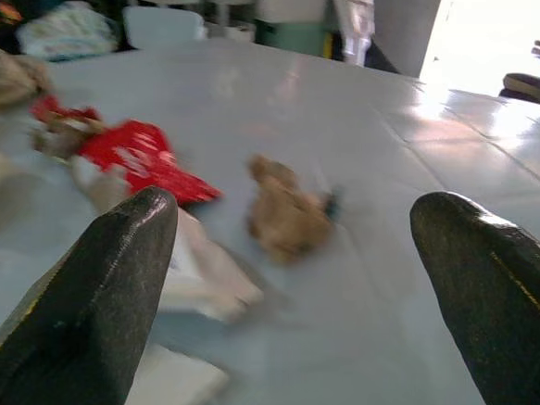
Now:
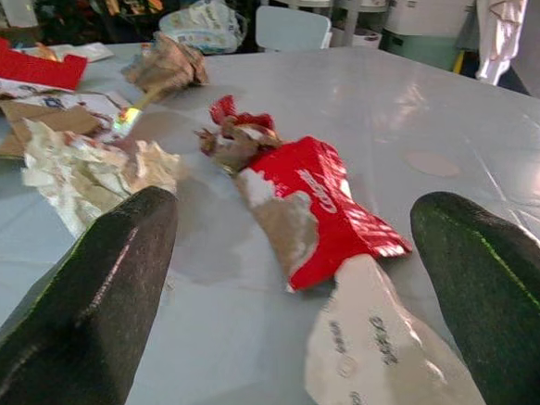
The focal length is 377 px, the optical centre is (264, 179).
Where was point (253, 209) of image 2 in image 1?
[81, 188]
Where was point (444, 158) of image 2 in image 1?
[267, 123]
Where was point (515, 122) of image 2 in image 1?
[335, 87]
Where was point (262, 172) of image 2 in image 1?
[87, 156]
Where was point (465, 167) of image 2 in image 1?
[284, 127]
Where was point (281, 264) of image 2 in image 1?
hidden
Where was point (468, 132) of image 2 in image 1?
[294, 99]
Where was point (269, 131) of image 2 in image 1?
[92, 120]
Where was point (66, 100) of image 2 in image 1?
out of view
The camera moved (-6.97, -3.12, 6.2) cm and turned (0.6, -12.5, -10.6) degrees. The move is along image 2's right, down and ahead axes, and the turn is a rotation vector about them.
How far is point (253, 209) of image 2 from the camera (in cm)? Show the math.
Match in image 1: (81, 188)
Lens distortion: small
Corrected for the turn = (81, 188) rotated by (-0.6, 12.5, 10.6) degrees = (175, 167)
Parallax in x = 175 - 253 = -78 px
Pixels from centre = 175 - 264 = -89 px
Depth = (focal length × move right - pixels from centre × move ahead) / parallax = (377 × (-6.97) - (-89) × 6.2) / (-78) = (-2627.69 - (-551.8)) / (-78) = -2075.89 / (-78) = 26.6 cm
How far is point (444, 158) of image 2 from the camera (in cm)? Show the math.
Match in image 1: (267, 123)
Lens distortion: small
Corrected for the turn = (267, 123) rotated by (-0.6, 12.5, 10.6) degrees = (361, 135)
Parallax in x = 361 - 444 = -83 px
Pixels from centre = 361 - 264 = 97 px
Depth = (focal length × move right - pixels from centre × move ahead) / parallax = (377 × (-6.97) - 97 × 6.2) / (-83) = (-2627.69 - 601.4) / (-83) = -3229.09 / (-83) = 38.9 cm
